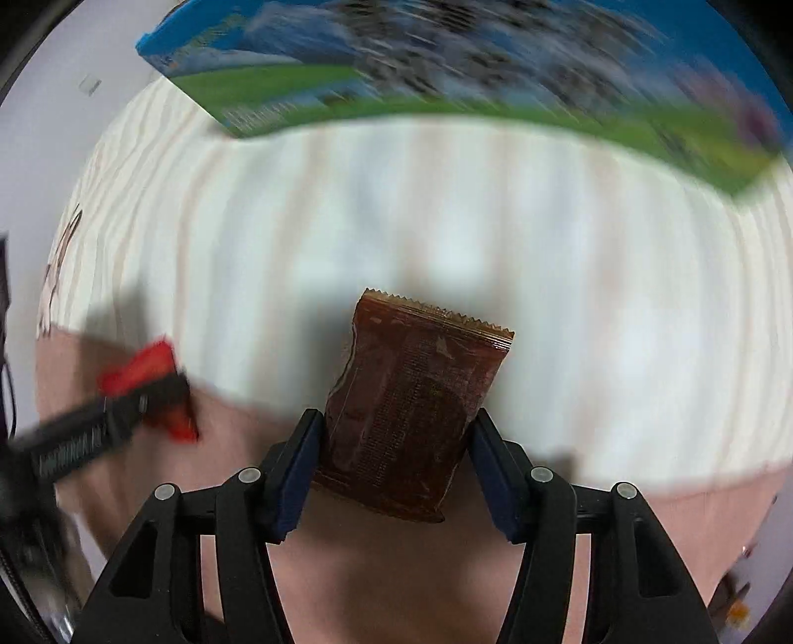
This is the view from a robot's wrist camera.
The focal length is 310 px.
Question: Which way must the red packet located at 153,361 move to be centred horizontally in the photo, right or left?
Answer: right

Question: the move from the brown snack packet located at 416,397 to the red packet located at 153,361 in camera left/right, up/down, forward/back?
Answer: 5.5 in to the left, 0.2 in up, 1.3 in forward

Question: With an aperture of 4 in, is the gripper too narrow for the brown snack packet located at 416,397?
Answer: no

